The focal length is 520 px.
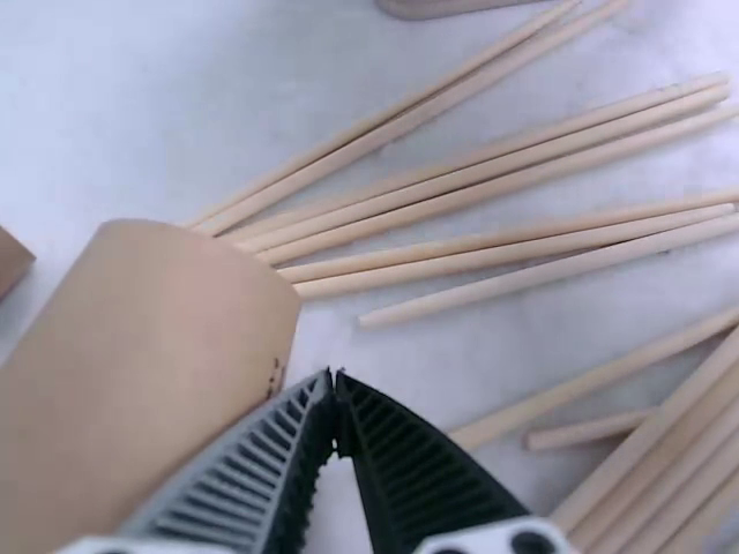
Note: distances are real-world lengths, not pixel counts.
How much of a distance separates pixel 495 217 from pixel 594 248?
0.033 meters

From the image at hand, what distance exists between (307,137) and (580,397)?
0.129m

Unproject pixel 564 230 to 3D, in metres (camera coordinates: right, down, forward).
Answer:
(0.065, -0.016, 0.174)

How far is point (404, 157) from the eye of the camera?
19.0cm

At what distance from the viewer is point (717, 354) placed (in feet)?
0.499

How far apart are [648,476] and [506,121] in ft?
0.409

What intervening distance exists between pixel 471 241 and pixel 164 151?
121 millimetres

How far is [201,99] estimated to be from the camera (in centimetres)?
20.7

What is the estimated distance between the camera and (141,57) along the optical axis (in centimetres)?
21.8

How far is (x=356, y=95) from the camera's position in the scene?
200mm

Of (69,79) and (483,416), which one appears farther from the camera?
(69,79)

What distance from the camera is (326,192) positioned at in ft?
0.616

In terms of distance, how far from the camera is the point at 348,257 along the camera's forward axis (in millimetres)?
177

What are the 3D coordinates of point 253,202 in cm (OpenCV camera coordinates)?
(-4.1, -2.7, 18.6)

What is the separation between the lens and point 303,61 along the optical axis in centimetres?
20.9

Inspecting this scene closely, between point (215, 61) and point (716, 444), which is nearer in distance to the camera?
point (716, 444)

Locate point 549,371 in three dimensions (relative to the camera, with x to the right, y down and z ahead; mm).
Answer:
(55, 28, 160)

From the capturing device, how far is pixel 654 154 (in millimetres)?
184

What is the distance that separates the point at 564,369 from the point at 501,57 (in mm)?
121
